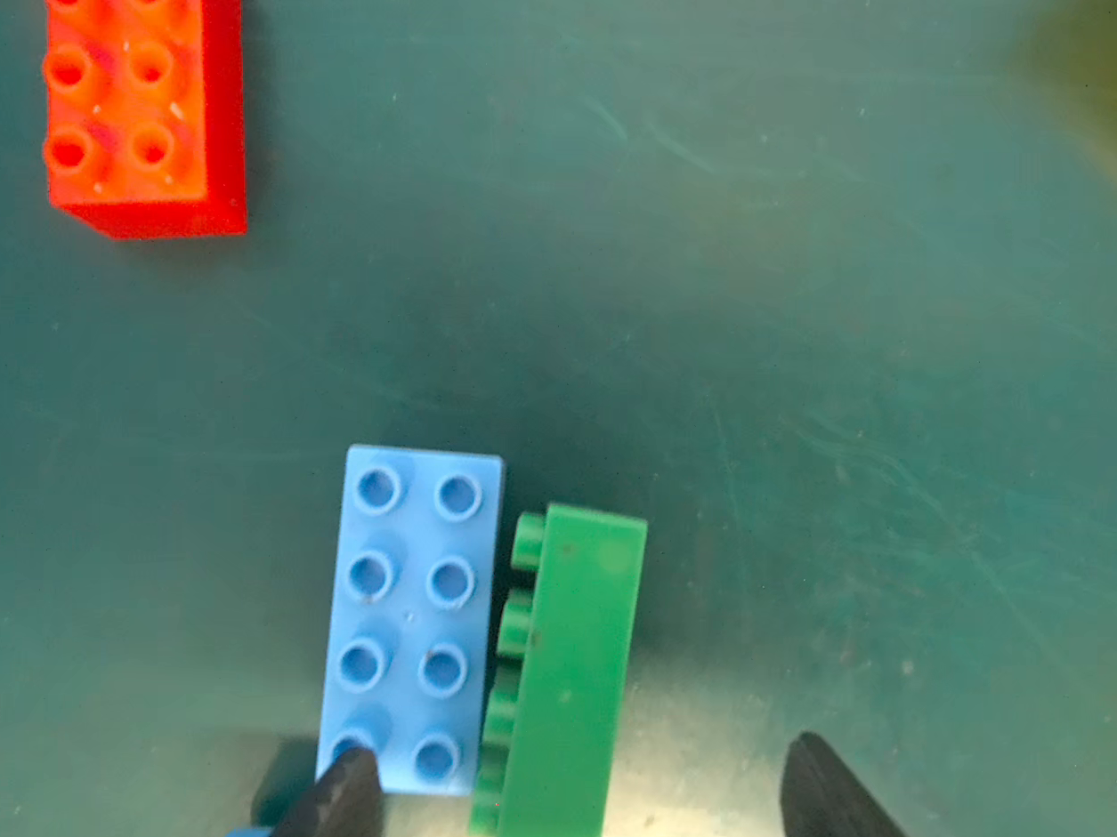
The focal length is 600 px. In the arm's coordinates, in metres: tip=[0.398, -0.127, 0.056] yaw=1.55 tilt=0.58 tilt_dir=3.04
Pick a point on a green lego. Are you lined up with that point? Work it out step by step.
Green lego: pixel (566, 690)
Spot straight below the gripper: (561, 734)
Gap right in the picture ~ 0.001 m
Gap up in the picture ~ 0.007 m
Picture right, in the arm's axes = (cos(yaw), sin(yaw)) = (cos(1.55), sin(1.55)) = (0.021, 1.000)
Picture up, in the arm's axes = (-sin(yaw), cos(yaw)) = (-1.000, 0.021)
Move = gap right * picture right + gap up * picture up = 0.001 * (0.021, 1.000) + 0.007 * (-1.000, 0.021) = (-0.007, 0.001) m
Target = tip + move = (0.398, -0.127) + (-0.007, 0.001) = (0.391, -0.126) m
Length of the move = sqrt((-0.007)**2 + 0.001**2) = 0.007 m
Lined up (within 0.02 m)? 0.007 < 0.02, so yes
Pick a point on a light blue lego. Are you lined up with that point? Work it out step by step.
Light blue lego: pixel (409, 616)
Spot straight below the gripper: (561, 734)
Gap right in the picture ~ -0.030 m
Gap up in the picture ~ 0.017 m
Picture right, in the arm's axes = (cos(yaw), sin(yaw)) = (cos(1.55), sin(1.55)) = (0.021, 1.000)
Picture up, in the arm's axes = (-sin(yaw), cos(yaw)) = (-1.000, 0.021)
Move = gap right * picture right + gap up * picture up = -0.030 * (0.021, 1.000) + 0.017 * (-1.000, 0.021) = (-0.018, -0.030) m
Target = tip + move = (0.398, -0.127) + (-0.018, -0.030) = (0.380, -0.157) m
Length of the move = sqrt((-0.018)**2 + (-0.030)**2) = 0.035 m
Lined up (within 0.02 m)? 0.035 >= 0.02, so no
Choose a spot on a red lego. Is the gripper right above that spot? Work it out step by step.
Red lego: pixel (139, 62)
Spot straight below the gripper: (561, 734)
Gap right in the picture ~ -0.089 m
Gap up in the picture ~ 0.124 m
Picture right, in the arm's axes = (cos(yaw), sin(yaw)) = (cos(1.55), sin(1.55)) = (0.021, 1.000)
Picture up, in the arm's axes = (-sin(yaw), cos(yaw)) = (-1.000, 0.021)
Move = gap right * picture right + gap up * picture up = -0.089 * (0.021, 1.000) + 0.124 * (-1.000, 0.021) = (-0.126, -0.086) m
Target = tip + move = (0.398, -0.127) + (-0.126, -0.086) = (0.272, -0.213) m
Length of the move = sqrt((-0.126)**2 + (-0.086)**2) = 0.153 m
Lined up (within 0.02 m)? 0.153 >= 0.02, so no
